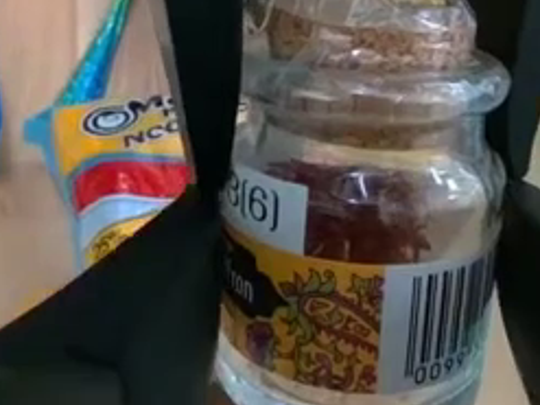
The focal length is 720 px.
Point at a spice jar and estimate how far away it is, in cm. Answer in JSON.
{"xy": [364, 191], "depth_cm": 8.6}
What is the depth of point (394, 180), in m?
0.087
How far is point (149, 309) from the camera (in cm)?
6.9
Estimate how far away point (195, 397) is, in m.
0.084
